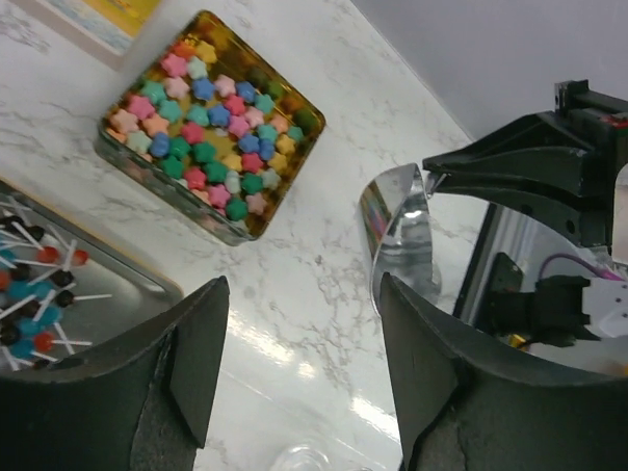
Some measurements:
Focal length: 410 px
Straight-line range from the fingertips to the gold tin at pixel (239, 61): 361 millimetres.
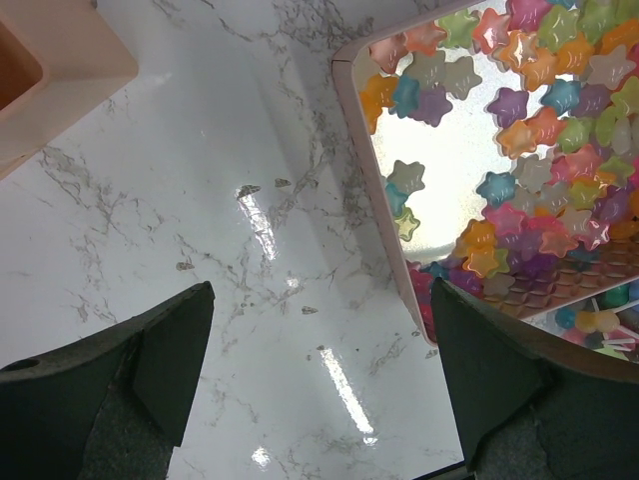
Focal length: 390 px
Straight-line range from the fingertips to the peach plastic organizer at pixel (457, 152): 134 millimetres.
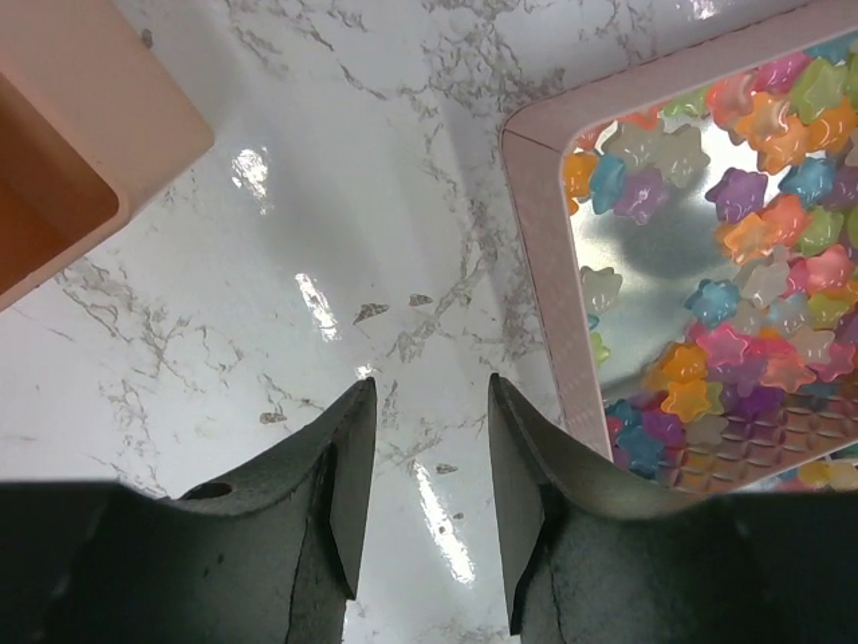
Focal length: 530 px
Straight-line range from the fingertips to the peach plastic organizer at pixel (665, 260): 129 millimetres.
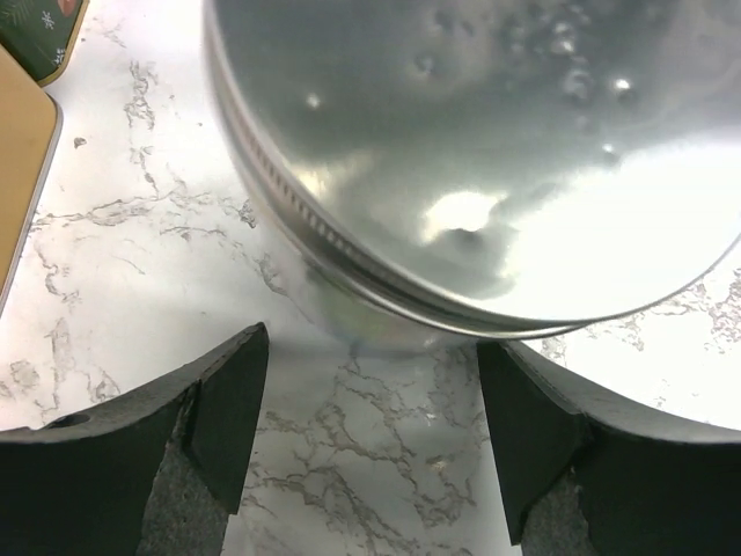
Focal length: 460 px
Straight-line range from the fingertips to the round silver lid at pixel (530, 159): 93 millimetres.
